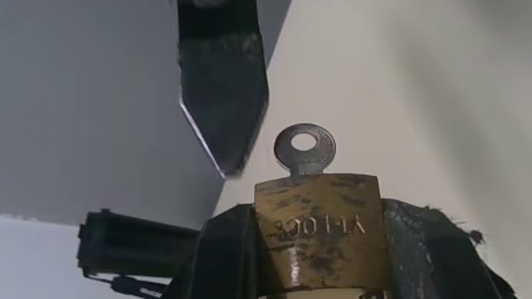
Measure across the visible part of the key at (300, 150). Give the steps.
True size ≈ 1.3 cm
Endpoints: (274, 150), (335, 150)
Apparent size = 335 - 274 = 61 px
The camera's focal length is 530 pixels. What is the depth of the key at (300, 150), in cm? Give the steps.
Depth = focal length · true size / apparent size = 530 · 1.3 / 61 = 11.3 cm
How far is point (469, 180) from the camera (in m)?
0.237
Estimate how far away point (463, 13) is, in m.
0.266
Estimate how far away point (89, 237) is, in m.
0.705
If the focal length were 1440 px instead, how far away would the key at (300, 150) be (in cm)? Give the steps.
Depth = focal length · true size / apparent size = 1440 · 1.3 / 61 = 30.7 cm
